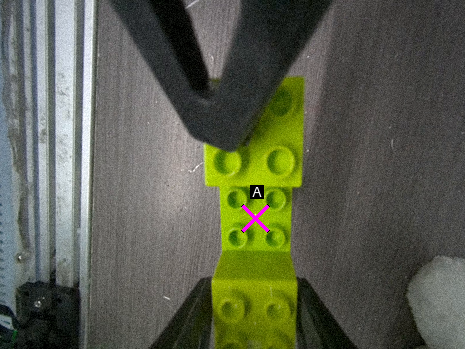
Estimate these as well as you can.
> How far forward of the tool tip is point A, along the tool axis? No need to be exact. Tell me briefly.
7 mm ahead.
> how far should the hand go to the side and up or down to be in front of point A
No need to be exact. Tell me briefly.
1 mm left and 34 mm up.
